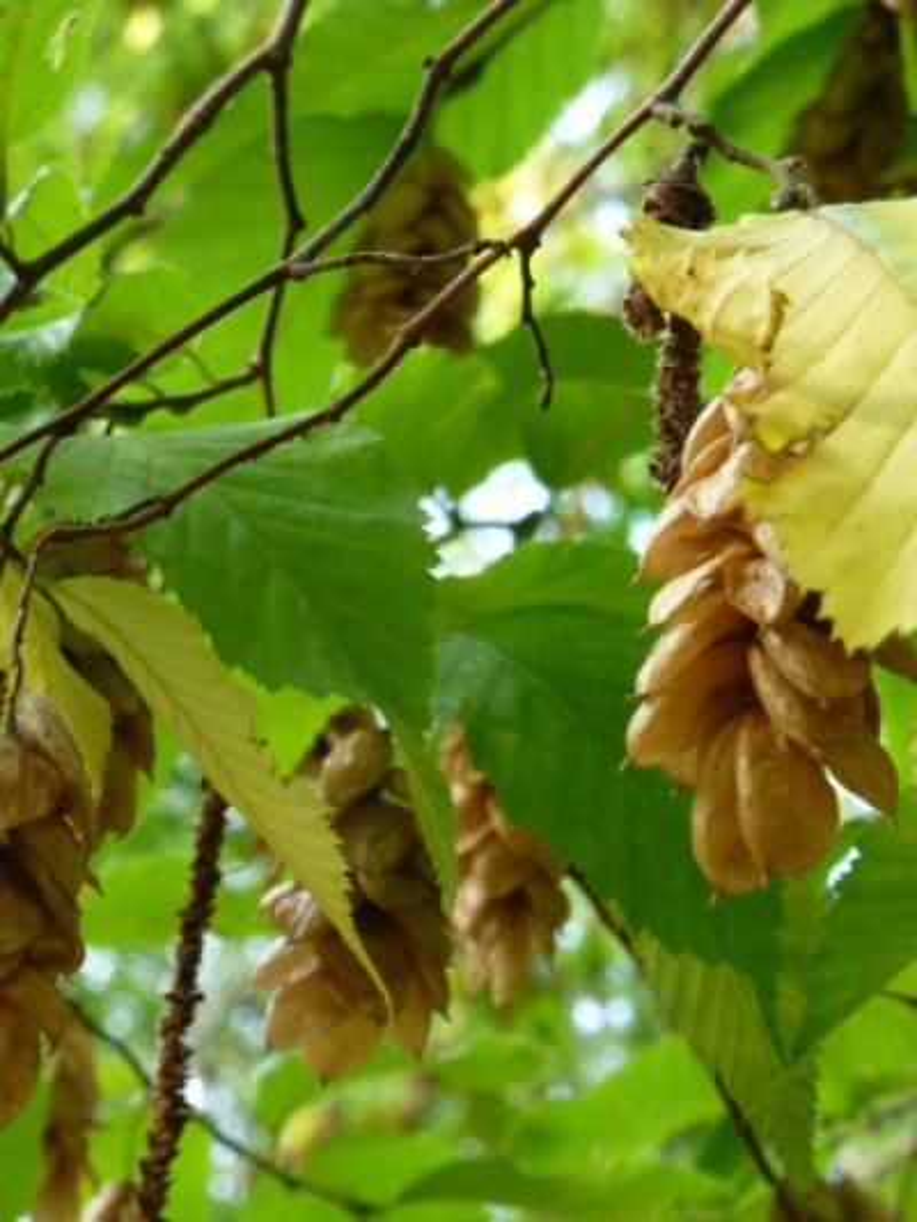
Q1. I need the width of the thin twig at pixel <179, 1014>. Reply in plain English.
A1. The estimated width of the thin twig at pixel <179, 1014> is 4 millimeters.

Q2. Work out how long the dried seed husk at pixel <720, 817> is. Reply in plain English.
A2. At its longest, the dried seed husk at pixel <720, 817> measures roughly 15 millimeters.

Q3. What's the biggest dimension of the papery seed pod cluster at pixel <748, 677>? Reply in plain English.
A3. The object referred to as the papery seed pod cluster at pixel <748, 677> is roughly 42 millimeters long.

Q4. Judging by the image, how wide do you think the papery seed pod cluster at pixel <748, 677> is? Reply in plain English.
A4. The breadth of the papery seed pod cluster at pixel <748, 677> is about 25 millimeters.

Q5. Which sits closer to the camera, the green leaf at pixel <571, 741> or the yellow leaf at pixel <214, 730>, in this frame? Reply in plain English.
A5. In this photo, of the green leaf at pixel <571, 741> and the yellow leaf at pixel <214, 730>, the one closer to the camera is the yellow leaf.

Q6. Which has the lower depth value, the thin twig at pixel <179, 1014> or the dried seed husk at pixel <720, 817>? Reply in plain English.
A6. Of the thin twig at pixel <179, 1014> and the dried seed husk at pixel <720, 817>, the lower depth value goes to the dried seed husk.

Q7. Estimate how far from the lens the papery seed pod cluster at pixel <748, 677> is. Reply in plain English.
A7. From the viewpoint of this photo, the papery seed pod cluster at pixel <748, 677> is 293 millimeters away.

